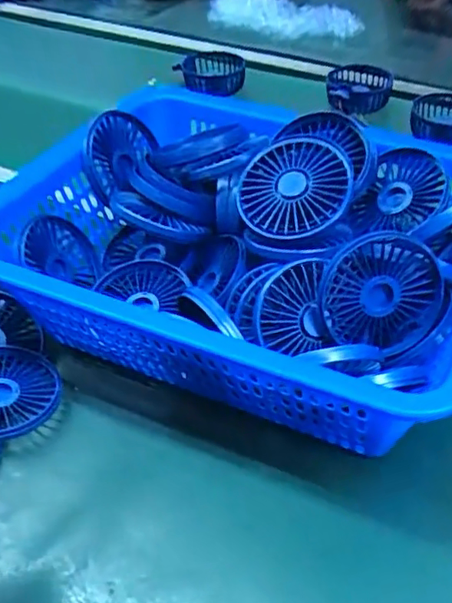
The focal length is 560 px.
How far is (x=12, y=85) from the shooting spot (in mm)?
892

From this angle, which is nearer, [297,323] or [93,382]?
[297,323]

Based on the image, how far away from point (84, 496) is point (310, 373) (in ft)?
0.639

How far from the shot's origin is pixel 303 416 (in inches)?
15.39

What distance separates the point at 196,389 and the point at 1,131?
670mm

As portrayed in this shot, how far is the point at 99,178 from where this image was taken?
51.9 cm

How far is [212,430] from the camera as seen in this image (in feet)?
1.389

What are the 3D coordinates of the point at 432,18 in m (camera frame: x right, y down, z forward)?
(0.380, -0.501, 1.101)

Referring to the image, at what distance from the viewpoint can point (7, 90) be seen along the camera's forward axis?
89.5 cm

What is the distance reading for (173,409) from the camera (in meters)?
0.437

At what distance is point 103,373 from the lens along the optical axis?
1.533 ft

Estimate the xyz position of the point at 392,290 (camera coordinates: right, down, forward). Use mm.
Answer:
(119, -6, 399)

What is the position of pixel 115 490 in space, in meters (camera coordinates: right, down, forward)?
(-0.079, 0.137, 0.392)

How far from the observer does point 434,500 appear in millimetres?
361

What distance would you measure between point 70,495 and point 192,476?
8.6 cm

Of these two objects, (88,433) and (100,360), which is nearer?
(88,433)

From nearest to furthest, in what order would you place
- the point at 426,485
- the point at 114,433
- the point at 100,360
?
1. the point at 426,485
2. the point at 114,433
3. the point at 100,360

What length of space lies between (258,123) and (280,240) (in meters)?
0.163

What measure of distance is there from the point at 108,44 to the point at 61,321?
703 mm

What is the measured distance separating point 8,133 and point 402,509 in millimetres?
819

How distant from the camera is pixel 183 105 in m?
0.588

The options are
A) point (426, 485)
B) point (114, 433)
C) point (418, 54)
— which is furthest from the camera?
point (418, 54)

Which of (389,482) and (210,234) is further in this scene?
(210,234)
